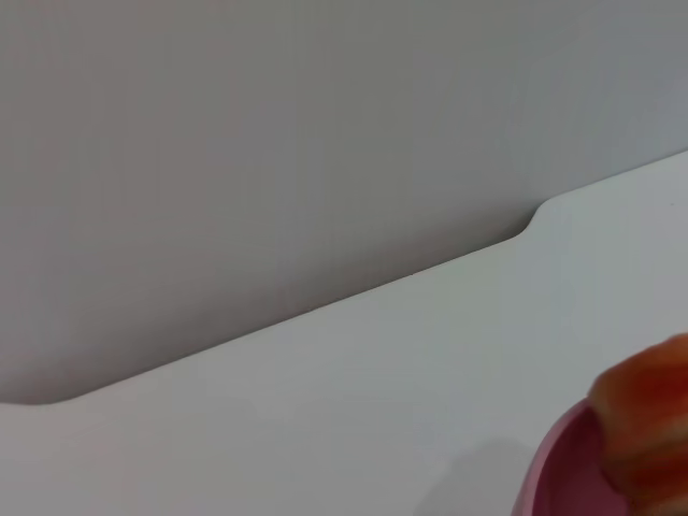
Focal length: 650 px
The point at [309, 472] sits 324 mm from the camera.
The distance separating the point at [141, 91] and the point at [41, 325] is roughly 138 mm.
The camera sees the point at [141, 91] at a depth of 291 mm.
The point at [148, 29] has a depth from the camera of 276 mm.
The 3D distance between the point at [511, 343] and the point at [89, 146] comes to 254 mm.
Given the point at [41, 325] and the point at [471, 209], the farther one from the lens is the point at [471, 209].
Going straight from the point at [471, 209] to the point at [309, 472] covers 222 mm.
